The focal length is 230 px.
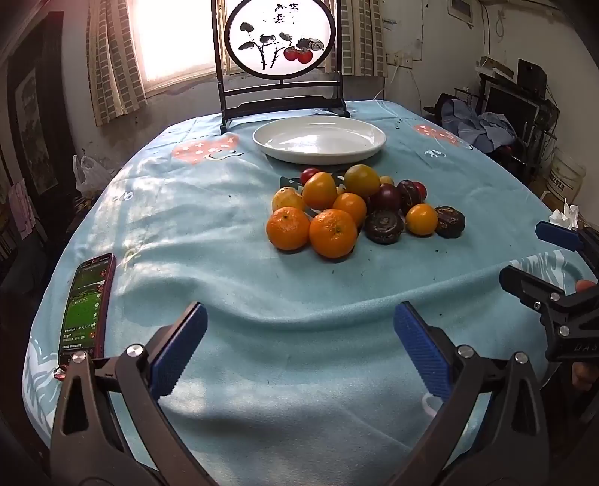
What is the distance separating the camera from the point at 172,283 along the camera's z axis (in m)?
0.19

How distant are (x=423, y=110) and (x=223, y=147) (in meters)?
1.41

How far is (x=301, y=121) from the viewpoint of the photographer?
0.49m

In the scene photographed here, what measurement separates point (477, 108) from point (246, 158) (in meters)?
1.70

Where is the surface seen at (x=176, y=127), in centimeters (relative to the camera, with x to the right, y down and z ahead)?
(-42.8, -38.0, 65.0)

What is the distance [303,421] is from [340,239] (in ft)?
0.49

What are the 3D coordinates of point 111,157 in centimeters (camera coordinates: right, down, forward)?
(-119.2, -50.4, 102.7)

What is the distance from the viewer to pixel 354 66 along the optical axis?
0.87m

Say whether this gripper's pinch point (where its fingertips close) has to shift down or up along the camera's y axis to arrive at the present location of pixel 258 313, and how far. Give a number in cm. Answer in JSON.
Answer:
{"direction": "down", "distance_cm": 2.2}

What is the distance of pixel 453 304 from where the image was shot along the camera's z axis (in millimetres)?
157

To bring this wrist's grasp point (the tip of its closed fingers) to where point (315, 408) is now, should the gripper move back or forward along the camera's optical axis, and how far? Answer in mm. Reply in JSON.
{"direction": "back", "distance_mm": 20}

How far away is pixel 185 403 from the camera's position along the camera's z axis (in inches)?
4.51

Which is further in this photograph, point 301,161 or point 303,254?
point 301,161

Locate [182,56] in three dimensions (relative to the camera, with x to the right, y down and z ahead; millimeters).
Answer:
(-623, -965, 822)

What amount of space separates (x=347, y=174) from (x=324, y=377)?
0.673ft

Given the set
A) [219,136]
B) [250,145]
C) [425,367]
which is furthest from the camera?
[219,136]

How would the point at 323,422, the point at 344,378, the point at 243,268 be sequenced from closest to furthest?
the point at 323,422 < the point at 344,378 < the point at 243,268

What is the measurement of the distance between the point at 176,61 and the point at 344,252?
1337 mm

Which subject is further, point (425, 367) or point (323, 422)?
point (323, 422)

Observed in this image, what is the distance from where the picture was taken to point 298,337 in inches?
6.20

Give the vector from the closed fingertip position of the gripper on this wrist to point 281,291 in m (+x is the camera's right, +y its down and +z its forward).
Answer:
(-0.015, 0.012, 0.065)

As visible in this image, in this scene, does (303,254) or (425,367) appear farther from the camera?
(303,254)

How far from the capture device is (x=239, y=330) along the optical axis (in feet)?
0.53

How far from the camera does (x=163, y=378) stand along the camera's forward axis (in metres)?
0.06

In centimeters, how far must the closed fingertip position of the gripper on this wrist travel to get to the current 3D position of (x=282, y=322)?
3.9

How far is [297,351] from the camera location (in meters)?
0.15

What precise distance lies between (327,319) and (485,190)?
1.176 feet
